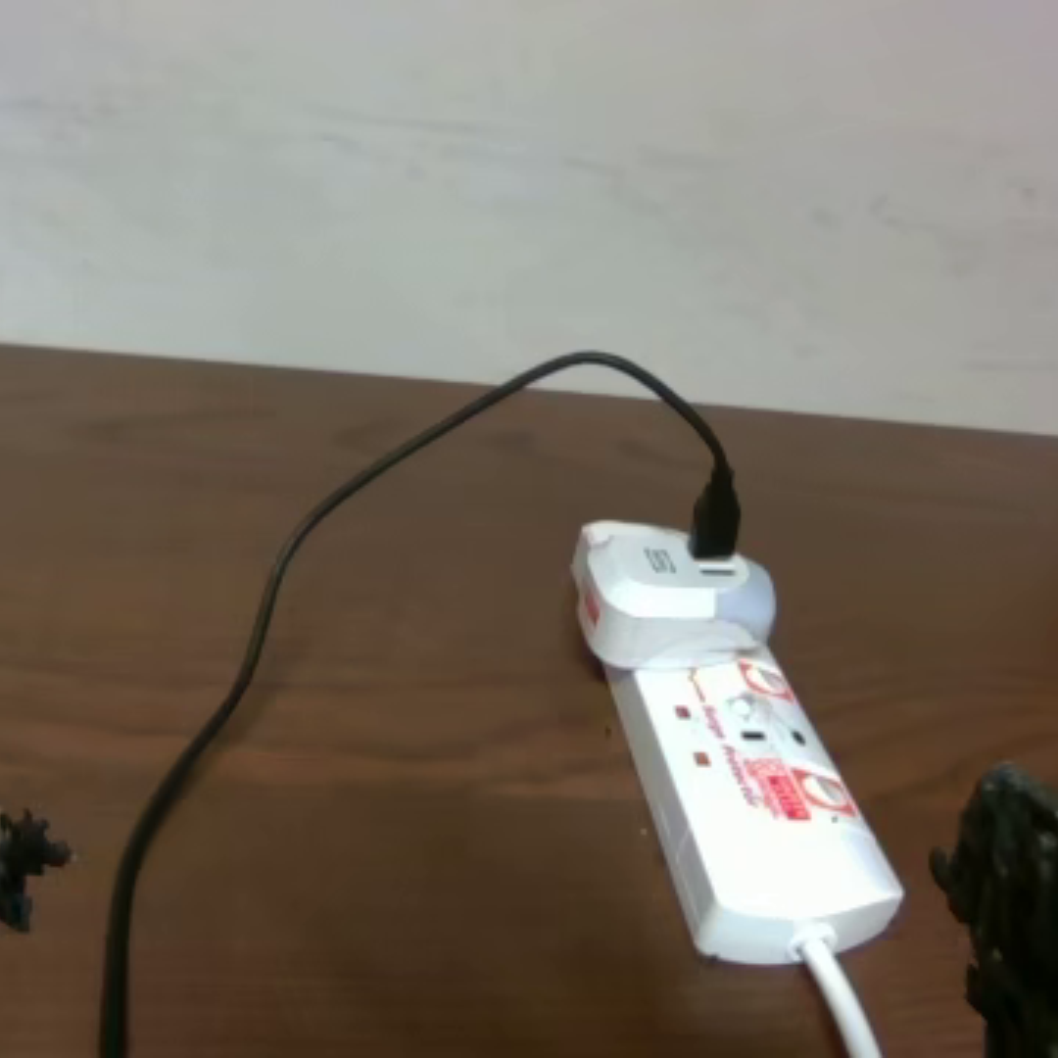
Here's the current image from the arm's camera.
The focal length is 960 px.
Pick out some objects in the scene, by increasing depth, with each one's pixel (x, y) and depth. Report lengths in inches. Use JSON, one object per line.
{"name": "white plug adapter", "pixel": [768, 850], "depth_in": 11.2}
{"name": "black USB cable", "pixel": [715, 521], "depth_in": 13.9}

